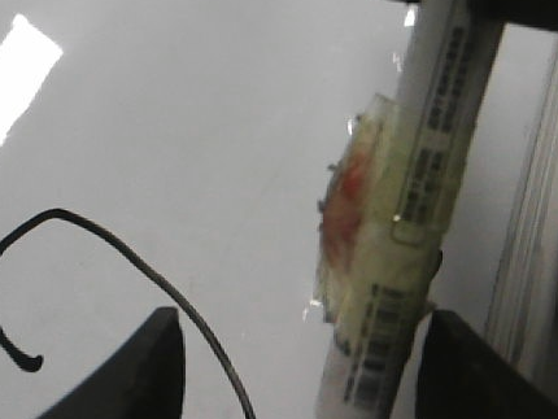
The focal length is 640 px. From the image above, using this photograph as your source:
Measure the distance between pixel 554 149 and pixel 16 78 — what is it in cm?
19.4

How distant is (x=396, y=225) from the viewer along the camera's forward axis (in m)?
0.103

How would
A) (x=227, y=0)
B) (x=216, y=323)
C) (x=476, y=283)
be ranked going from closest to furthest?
(x=216, y=323) → (x=476, y=283) → (x=227, y=0)

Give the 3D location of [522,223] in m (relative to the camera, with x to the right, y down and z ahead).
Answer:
(0.086, 0.005, 0.225)

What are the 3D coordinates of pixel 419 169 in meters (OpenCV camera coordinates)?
(0.022, -0.006, 0.101)

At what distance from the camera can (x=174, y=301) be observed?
7.51 inches

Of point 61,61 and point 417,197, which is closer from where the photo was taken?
point 417,197

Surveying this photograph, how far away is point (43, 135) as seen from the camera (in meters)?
0.203

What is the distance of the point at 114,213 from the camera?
0.198 meters

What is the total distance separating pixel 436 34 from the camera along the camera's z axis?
0.098 metres

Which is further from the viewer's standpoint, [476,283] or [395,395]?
[476,283]

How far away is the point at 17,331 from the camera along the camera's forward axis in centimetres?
17.9

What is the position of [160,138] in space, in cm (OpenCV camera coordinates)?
(-3.9, -2.4, 21.1)

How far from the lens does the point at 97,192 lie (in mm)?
199

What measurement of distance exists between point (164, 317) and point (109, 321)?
0.276 ft

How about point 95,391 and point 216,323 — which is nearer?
point 95,391

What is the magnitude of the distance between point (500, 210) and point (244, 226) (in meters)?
0.093

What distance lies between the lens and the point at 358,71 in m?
0.240

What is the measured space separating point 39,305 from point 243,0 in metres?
0.132

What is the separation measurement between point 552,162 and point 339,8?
0.102 meters

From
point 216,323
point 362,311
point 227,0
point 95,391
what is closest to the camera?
point 95,391

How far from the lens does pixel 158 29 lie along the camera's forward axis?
0.228 m

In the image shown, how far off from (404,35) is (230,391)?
154 mm
